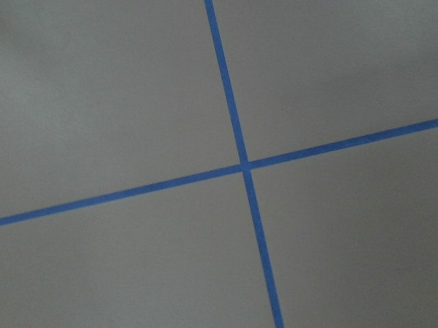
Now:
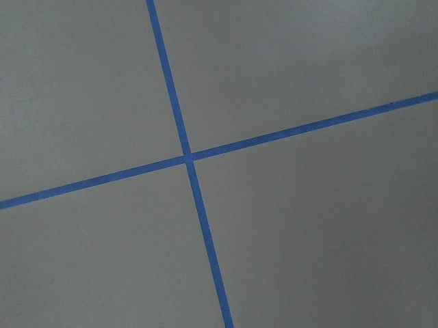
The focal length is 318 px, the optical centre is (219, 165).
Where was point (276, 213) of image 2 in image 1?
[338, 228]
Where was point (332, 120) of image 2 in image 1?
[405, 129]
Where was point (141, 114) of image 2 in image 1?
[197, 120]
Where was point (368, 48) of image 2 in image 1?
out of view
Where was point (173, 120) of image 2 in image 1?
[230, 127]
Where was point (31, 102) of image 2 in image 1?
[90, 108]
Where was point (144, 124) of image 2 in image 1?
[200, 130]
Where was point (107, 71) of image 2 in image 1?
[165, 76]
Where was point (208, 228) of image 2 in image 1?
[265, 241]
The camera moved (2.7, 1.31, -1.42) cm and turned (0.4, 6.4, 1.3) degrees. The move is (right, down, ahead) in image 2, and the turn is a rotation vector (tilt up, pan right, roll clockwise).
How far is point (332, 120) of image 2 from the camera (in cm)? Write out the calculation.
In image 1: (405, 129)
Lens distortion: small
Without the rotation = (405, 129) rotated by (-0.4, -6.4, -1.3) degrees = (359, 130)
Disparity in x = 359 - 332 = 27 px
Pixels from centre = 359 - 219 = 140 px
Depth = (focal length * move right - pixels from centre * move ahead) / disparity = (318 * 2.7 - 140 * (-1.42)) / 27 = (858.6 - (-198.8)) / 27 = 1057.4 / 27 = 39.2 cm
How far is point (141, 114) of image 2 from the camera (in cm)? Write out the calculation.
In image 1: (197, 120)
Lens distortion: small
Without the rotation = (197, 120) rotated by (-0.4, -6.4, -1.3) degrees = (160, 123)
Disparity in x = 160 - 141 = 19 px
Pixels from centre = 160 - 219 = -59 px
Depth = (focal length * move right - pixels from centre * move ahead) / disparity = (318 * 2.7 - (-59) * (-1.42)) / 19 = (858.6 - 83.78) / 19 = 774.82 / 19 = 40.8 cm
